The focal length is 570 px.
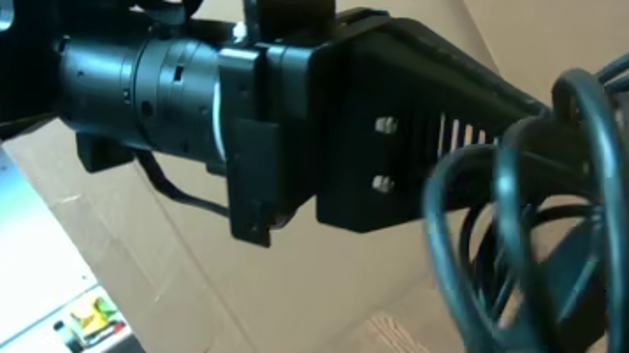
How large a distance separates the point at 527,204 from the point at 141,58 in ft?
0.484

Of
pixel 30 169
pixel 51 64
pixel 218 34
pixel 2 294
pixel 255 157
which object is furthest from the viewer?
pixel 2 294

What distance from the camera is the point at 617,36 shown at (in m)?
0.658

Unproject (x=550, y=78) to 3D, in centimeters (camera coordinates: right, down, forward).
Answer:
(35.7, -14.8, 83.6)

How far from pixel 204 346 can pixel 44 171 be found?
14.87 inches

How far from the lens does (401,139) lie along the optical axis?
183 millimetres

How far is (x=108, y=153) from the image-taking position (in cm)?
25.4

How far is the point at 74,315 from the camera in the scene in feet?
11.981

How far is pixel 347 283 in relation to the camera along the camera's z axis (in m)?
1.004

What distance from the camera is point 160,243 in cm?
96.3

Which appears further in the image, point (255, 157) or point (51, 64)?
point (51, 64)

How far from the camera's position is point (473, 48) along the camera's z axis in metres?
1.015

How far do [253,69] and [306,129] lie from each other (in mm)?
25

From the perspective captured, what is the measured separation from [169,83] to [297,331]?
0.839 meters

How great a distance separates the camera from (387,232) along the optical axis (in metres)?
1.013

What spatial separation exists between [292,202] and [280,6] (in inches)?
2.46

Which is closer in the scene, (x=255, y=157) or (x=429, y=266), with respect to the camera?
(x=255, y=157)

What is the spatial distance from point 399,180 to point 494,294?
1.93 inches

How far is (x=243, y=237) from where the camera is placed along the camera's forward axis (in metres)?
0.188

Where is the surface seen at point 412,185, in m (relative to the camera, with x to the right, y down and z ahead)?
(0.033, 0.003, 0.190)

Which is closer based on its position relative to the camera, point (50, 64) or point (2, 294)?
point (50, 64)

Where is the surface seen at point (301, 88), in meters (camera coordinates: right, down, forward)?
(-0.003, -0.024, 0.163)

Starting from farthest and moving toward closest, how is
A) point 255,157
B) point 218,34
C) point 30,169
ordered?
1. point 30,169
2. point 218,34
3. point 255,157
